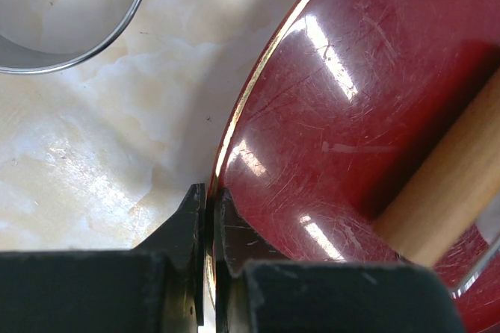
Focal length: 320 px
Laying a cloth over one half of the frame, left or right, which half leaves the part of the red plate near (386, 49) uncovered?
left
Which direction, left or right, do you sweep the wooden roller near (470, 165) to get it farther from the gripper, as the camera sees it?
right
